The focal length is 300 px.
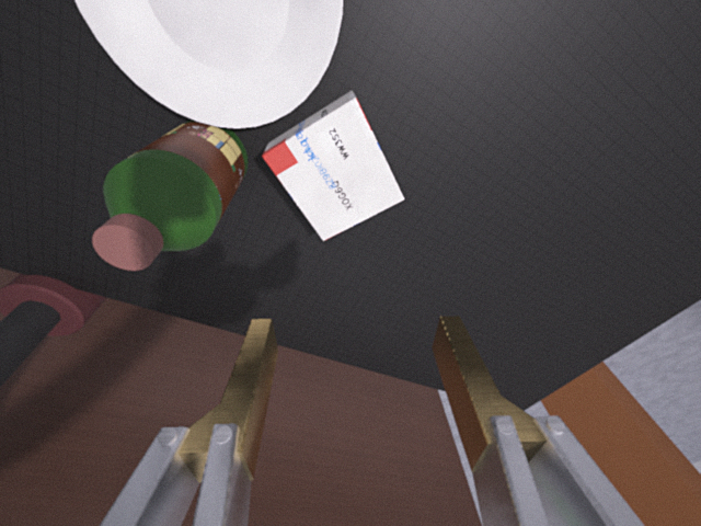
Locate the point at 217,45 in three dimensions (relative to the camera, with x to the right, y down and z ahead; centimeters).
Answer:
(-10.7, -17.5, 24.4)

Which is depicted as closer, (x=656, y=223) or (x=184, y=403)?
(x=656, y=223)

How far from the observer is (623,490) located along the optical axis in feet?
4.113

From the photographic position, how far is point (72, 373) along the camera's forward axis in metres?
0.497

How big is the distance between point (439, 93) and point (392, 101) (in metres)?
0.044

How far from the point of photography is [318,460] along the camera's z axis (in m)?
0.589

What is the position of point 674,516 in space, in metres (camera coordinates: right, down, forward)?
(1.188, 0.930, 1.113)

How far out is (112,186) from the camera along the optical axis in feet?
0.606

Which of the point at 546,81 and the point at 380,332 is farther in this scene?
the point at 380,332

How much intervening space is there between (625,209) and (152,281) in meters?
0.591

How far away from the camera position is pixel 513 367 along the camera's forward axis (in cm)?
55.5

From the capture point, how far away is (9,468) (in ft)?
1.281

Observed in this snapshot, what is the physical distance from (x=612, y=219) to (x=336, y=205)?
0.349 meters

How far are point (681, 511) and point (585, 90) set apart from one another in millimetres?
1662

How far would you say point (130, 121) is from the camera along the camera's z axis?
27.5cm

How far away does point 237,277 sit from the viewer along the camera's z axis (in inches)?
15.29

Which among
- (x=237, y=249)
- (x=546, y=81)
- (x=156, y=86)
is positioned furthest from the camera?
(x=237, y=249)
